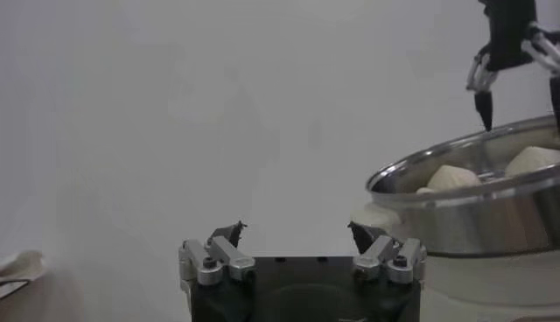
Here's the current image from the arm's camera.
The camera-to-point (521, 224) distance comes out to 258mm.
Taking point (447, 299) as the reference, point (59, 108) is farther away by 269mm.
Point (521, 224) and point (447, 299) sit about 113mm from each other.
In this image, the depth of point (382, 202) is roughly 344mm.
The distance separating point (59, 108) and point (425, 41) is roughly 822mm.
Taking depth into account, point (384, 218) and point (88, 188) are 584mm apart.
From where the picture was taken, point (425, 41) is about 683mm away.
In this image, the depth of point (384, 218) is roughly 335mm.
